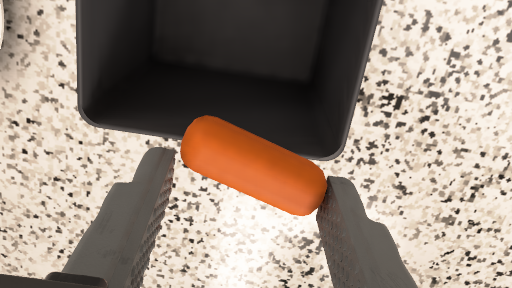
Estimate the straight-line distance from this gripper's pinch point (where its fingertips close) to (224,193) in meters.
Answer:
0.21

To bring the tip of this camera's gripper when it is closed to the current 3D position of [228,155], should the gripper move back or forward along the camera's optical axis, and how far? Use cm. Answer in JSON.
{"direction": "back", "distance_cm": 2.0}

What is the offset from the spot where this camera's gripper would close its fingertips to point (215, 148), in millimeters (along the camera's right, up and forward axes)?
(-11, 14, -21)

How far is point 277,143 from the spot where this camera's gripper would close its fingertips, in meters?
0.05

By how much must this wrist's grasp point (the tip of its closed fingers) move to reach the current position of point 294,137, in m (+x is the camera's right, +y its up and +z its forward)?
(0.023, 0.019, 0.060)

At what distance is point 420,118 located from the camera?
0.34 m

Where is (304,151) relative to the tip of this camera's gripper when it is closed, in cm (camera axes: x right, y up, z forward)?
(2.7, 1.2, 4.6)

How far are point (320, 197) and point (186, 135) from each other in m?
0.05

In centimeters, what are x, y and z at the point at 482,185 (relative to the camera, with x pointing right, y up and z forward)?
(19.2, -3.5, 35.8)

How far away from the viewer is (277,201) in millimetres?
151

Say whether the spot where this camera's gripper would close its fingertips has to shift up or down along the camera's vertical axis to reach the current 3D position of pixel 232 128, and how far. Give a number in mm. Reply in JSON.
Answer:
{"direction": "up", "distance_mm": 21}

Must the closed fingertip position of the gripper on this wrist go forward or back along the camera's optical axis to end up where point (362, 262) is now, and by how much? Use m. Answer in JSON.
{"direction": "back", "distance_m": 0.048}

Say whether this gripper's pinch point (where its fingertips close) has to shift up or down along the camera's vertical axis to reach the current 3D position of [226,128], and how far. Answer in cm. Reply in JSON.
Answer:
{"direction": "up", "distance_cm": 2.1}

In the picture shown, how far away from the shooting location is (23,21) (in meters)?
0.31

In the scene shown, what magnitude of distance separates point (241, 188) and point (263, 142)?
18 millimetres

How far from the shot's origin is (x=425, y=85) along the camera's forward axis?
32.4cm

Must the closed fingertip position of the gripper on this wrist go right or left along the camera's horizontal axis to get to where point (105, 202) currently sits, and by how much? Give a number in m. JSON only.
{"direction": "left", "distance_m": 0.039}

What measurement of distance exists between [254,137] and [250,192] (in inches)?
0.77

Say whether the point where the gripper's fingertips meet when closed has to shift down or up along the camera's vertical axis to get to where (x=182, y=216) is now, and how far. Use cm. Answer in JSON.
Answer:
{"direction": "down", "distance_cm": 4.9}

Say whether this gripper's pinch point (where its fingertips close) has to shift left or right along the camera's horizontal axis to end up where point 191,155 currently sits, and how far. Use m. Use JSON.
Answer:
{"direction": "left", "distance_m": 0.019}
